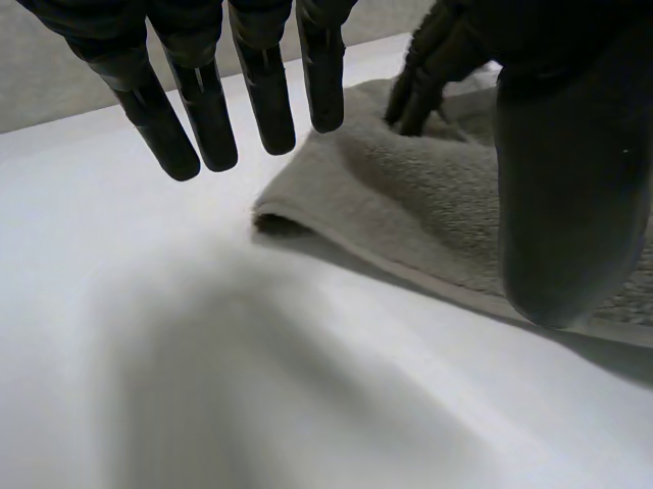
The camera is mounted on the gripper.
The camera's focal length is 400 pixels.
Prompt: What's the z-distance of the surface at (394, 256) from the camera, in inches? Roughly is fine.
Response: Maybe 11 in.

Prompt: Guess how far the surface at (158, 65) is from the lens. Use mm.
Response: Approximately 640 mm.

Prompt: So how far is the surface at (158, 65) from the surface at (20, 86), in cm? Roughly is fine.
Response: My estimate is 19 cm.

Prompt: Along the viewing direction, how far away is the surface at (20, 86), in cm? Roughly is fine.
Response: 55 cm, roughly.

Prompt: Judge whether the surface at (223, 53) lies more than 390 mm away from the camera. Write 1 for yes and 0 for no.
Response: 1

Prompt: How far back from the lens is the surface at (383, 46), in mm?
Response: The surface at (383, 46) sits about 833 mm away.

